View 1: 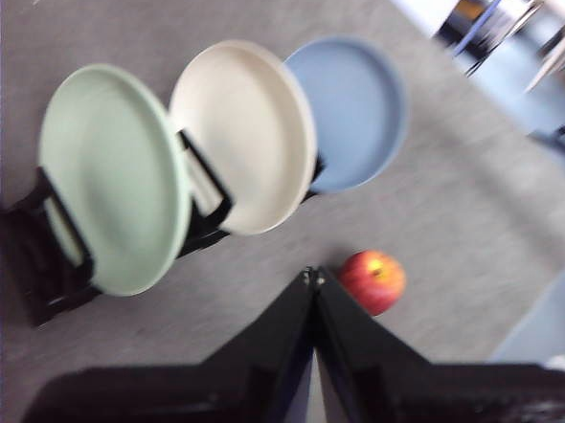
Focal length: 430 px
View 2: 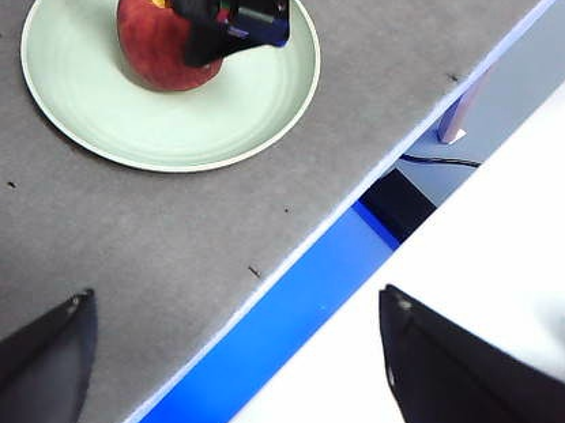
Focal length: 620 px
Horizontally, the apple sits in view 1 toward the right.
